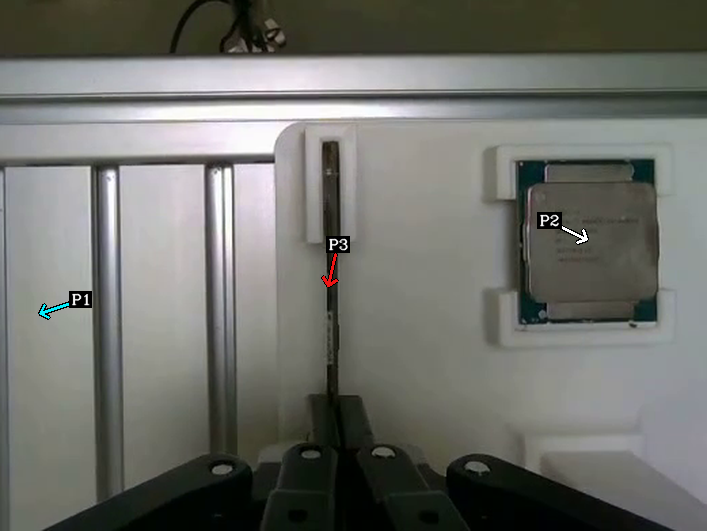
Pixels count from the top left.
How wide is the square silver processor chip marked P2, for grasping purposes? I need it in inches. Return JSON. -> {"value_in": 1.6}
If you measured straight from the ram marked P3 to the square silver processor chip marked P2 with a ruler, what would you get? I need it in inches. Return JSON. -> {"value_in": 3.3}
